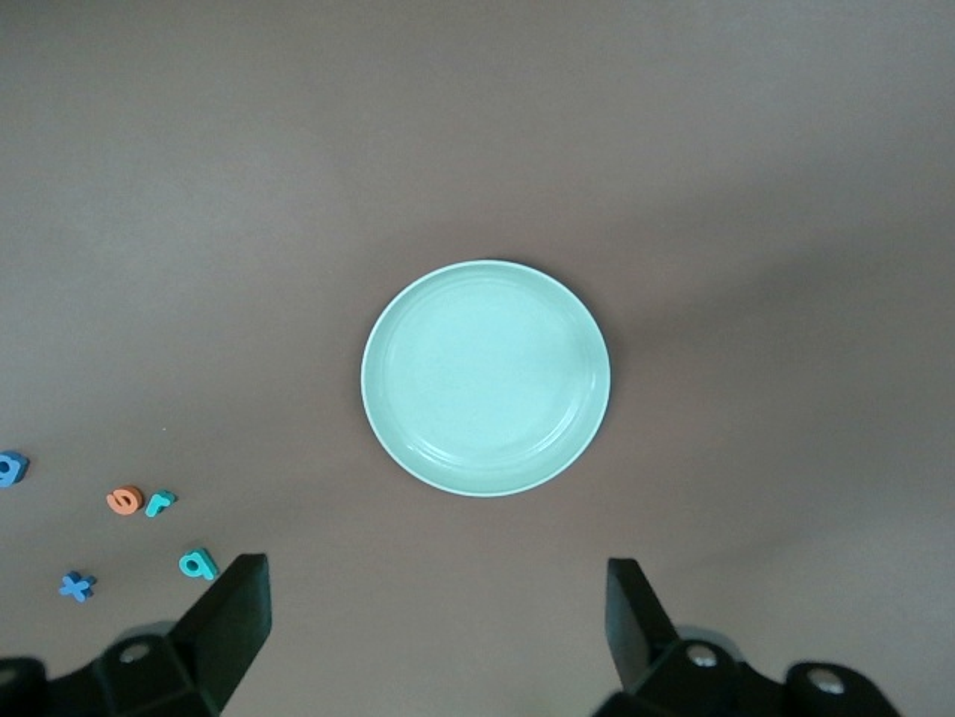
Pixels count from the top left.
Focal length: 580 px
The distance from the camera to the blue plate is 47.8 centimeters.
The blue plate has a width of 19.7 centimeters.
